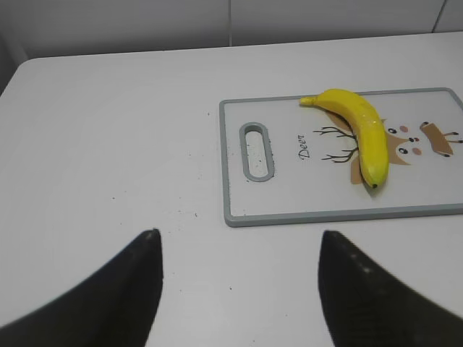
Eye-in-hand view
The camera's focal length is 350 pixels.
Direction to move the gripper sideways, toward the slot handle at pixel (257, 151): right.
The correct sideways move for the gripper to line up with the board at pixel (226, 161) is to the left.
